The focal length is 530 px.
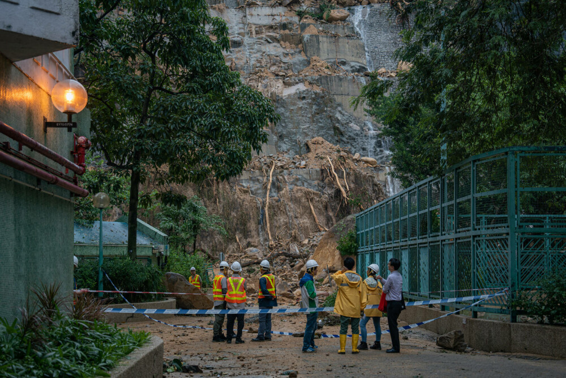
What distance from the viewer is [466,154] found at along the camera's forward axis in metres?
11.8

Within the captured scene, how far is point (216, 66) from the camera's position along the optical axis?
701 inches

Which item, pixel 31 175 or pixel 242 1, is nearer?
pixel 31 175

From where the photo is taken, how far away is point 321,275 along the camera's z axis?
2664 cm

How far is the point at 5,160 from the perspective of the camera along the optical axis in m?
5.04

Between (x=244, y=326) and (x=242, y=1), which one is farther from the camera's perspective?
(x=242, y=1)

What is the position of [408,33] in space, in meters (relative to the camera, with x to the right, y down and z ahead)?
(2.85, -3.53, 11.91)

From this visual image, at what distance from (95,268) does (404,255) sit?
30.1 feet

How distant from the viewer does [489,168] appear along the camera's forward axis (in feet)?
31.1

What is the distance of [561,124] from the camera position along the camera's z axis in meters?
11.2

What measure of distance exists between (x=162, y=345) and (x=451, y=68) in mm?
7915

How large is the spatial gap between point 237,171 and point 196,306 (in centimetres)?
483

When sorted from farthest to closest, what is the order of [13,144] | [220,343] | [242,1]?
[242,1] → [220,343] → [13,144]

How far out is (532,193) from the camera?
8.95m

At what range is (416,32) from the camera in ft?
42.2

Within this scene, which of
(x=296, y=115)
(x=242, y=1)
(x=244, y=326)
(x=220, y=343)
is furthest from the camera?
(x=242, y=1)

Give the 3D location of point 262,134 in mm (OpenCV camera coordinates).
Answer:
(-716, -1884, 18219)

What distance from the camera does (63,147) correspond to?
786cm

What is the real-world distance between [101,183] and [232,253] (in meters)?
20.2

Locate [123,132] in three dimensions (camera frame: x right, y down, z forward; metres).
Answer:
(-5.30, -1.87, 17.41)

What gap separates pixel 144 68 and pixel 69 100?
1009cm

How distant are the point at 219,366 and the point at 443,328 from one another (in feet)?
17.4

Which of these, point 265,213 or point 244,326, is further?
point 265,213
